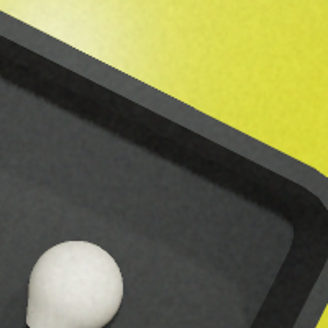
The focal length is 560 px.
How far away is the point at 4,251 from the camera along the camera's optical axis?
0.716 ft

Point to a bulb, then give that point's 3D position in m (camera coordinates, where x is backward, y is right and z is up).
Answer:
(64, 304), at (-0.187, -0.035, -0.049)

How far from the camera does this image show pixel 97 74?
19.5 centimetres

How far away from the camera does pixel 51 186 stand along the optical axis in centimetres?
22.3

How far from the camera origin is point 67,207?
0.224 meters

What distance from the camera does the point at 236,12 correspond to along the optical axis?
0.800 ft
